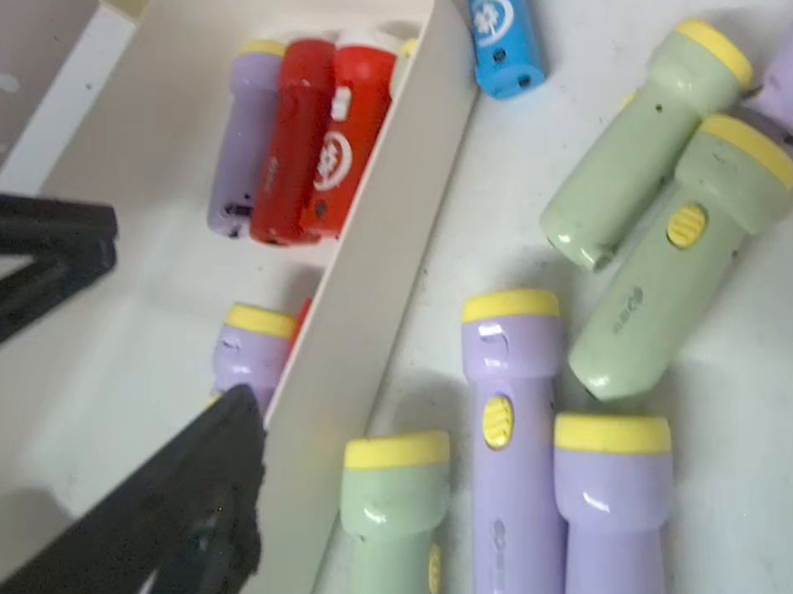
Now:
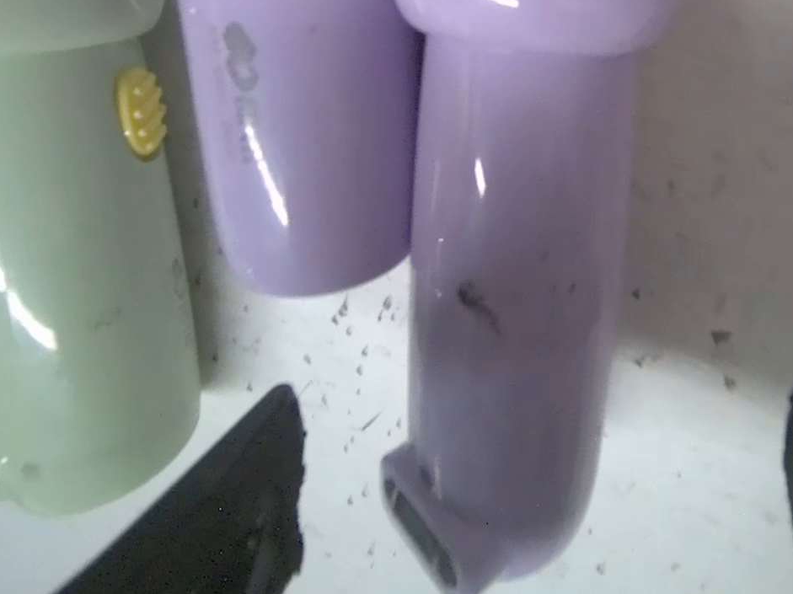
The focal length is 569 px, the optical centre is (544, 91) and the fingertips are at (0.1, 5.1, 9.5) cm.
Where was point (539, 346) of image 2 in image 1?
out of view
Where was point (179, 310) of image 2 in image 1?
out of view
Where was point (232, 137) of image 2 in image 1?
[492, 574]
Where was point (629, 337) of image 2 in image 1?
out of view
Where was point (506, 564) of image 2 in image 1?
out of view
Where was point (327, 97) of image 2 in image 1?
[531, 554]
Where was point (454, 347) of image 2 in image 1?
out of view
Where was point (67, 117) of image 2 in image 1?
[411, 569]
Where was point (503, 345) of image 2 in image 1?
out of view
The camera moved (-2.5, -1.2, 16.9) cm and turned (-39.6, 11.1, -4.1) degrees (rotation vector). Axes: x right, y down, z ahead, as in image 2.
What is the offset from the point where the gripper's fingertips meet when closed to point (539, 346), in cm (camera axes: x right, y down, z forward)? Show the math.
Same point in image 1: out of view, so can't triangulate
Depth ≈ 8.9 cm
Right of the camera ≈ -0.1 cm
Down from the camera ≈ 3.7 cm
From the fingertips = (right, down, depth) - fingertips = (-0.1, 3.7, 8.9) - (0.1, 5.1, 9.5) = (-0.2, -1.4, -0.6) cm
Between the fingers? maybe
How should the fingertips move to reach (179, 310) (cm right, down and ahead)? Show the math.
Same point in image 1: out of view, so can't triangulate
Depth ≈ 12.2 cm
Right of the camera ≈ -7.9 cm
Down from the camera ≈ 4.4 cm
From the fingertips = (right, down, depth) - fingertips = (-7.9, 4.4, 12.2) - (0.1, 5.1, 9.5) = (-8.0, -0.7, 2.7) cm
Between the fingers? no
